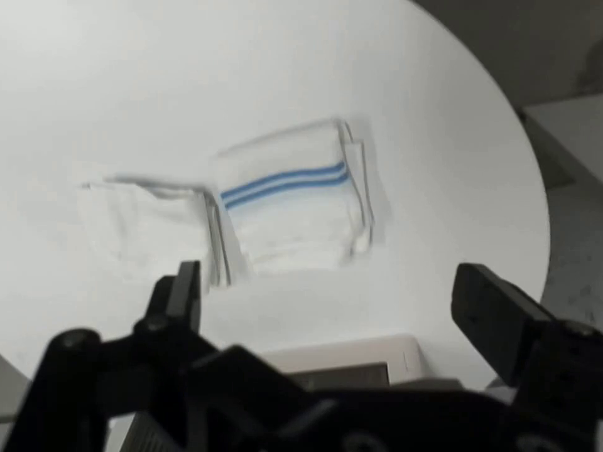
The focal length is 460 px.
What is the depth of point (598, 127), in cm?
98.4
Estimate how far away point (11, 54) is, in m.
0.592
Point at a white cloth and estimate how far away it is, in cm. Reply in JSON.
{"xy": [289, 187], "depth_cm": 52.8}
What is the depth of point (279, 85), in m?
0.519
